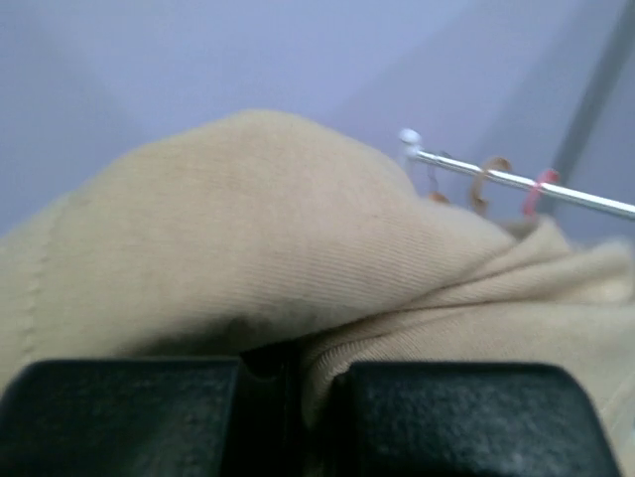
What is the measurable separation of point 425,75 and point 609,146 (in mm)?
459

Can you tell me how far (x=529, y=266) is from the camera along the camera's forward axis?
75 millimetres

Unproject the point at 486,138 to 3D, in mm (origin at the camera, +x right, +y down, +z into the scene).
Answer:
(343, -212, 788)

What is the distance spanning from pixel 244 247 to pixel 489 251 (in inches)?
1.78

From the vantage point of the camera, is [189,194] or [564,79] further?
[564,79]

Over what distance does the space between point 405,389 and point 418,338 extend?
3.4cm

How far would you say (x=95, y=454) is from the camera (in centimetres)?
2.9

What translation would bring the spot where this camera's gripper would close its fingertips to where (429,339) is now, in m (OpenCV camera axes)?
(0.022, -0.002, -0.079)

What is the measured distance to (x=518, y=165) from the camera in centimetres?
85.3

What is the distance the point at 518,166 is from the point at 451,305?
0.905m

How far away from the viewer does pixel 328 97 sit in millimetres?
650

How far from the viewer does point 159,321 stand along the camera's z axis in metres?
0.068

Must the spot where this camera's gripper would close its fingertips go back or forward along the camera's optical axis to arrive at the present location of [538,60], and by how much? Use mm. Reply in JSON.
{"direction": "forward", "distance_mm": 582}

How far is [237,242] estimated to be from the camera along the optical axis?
7.2 centimetres

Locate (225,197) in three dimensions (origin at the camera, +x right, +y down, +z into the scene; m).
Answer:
(-0.019, -0.009, 0.078)

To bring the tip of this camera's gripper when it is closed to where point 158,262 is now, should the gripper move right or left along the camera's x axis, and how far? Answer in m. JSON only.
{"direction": "left", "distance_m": 0.028}

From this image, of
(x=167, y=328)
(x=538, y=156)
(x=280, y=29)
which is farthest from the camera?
(x=538, y=156)

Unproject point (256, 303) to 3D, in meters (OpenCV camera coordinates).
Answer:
(-0.011, 0.011, 0.069)

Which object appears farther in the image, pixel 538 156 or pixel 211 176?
pixel 538 156

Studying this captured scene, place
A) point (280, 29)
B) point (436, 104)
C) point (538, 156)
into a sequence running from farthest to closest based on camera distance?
point (538, 156) > point (436, 104) > point (280, 29)

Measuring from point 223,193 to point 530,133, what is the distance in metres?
0.904

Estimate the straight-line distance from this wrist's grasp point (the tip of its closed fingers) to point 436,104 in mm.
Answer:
664

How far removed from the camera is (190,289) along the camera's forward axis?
0.069 m

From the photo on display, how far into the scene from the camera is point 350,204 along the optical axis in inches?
2.91

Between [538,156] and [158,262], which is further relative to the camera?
[538,156]

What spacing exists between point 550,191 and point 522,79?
13.60 inches

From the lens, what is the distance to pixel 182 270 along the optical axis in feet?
0.233
